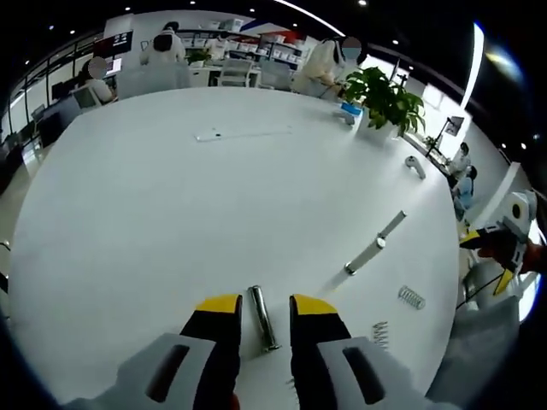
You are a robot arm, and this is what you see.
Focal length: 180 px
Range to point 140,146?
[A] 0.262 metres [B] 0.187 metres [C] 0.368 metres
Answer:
A
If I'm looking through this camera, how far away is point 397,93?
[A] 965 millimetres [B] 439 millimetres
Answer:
B
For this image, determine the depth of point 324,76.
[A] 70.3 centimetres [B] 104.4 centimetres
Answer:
B
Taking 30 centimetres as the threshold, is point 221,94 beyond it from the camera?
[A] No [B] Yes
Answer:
B
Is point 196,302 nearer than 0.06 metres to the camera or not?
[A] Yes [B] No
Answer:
B
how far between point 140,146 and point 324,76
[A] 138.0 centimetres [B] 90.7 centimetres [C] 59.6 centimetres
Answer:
A
